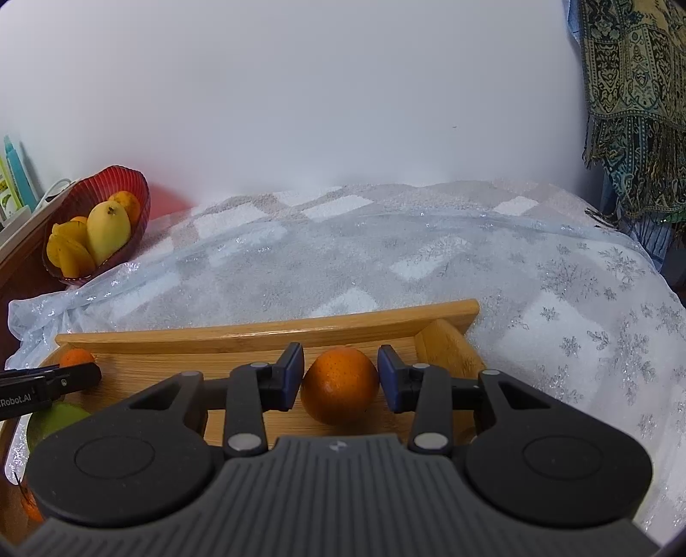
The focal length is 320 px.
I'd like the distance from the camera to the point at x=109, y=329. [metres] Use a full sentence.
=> The camera is separated from the point at x=109, y=329 by 0.266 m.
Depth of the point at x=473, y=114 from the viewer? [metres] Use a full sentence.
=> The point at x=473, y=114 appears at a camera distance of 0.408 m.
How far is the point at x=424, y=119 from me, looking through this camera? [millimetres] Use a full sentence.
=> Looking through the camera, the point at x=424, y=119 is about 423 mm away.
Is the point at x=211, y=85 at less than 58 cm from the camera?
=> yes
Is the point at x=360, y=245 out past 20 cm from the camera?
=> yes
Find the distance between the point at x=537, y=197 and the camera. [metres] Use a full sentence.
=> The z-distance from the camera to the point at x=537, y=197 is 0.374 m.
